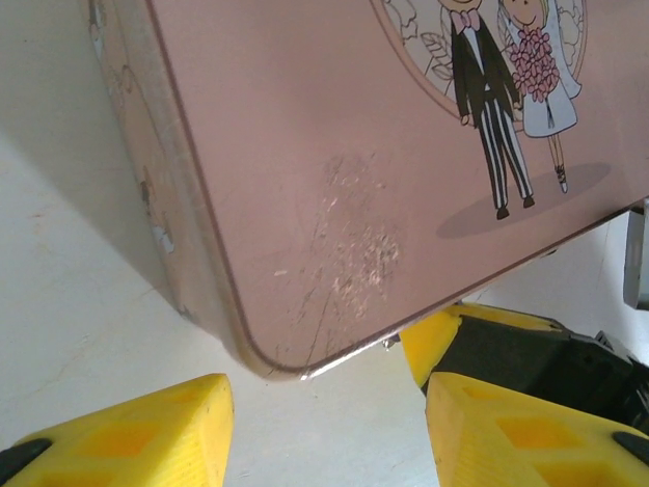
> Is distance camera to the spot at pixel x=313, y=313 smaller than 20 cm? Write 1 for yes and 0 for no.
1
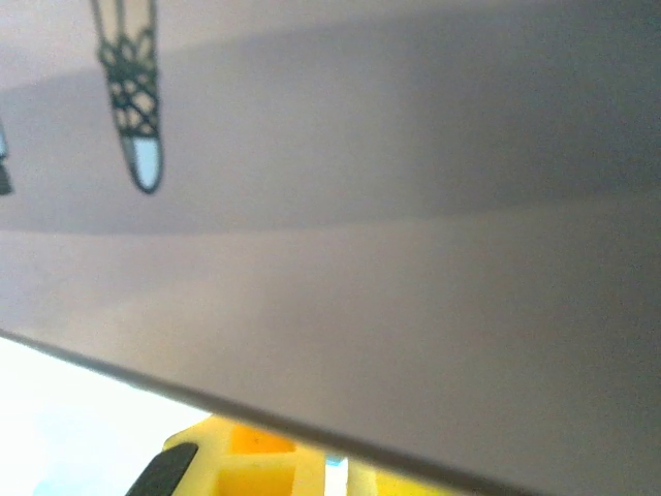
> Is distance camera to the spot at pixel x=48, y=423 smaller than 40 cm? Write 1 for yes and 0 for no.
1
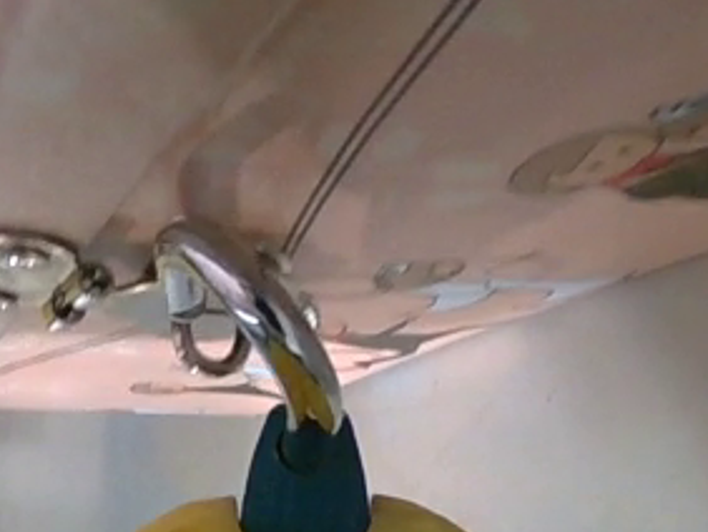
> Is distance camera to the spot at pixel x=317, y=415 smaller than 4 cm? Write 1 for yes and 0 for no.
0
